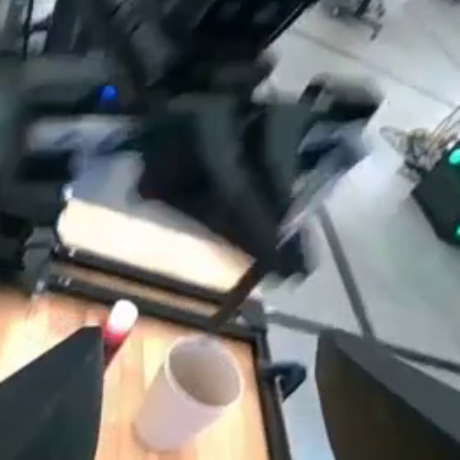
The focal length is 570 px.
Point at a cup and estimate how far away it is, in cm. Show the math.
Location: (168, 418)
Opposite edges: (136, 434), (228, 350)
Size in pixels = √((228 − 136)² + (434 − 350)²) = 125 px
Actual size ≈ 13.8 cm
Distance from the camera = focal length × actual size ÷ size in pixels = 570 × 13.8 ÷ 125 = 62.9 cm
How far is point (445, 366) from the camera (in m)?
2.526
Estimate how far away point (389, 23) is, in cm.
641.1
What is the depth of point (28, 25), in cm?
258.1
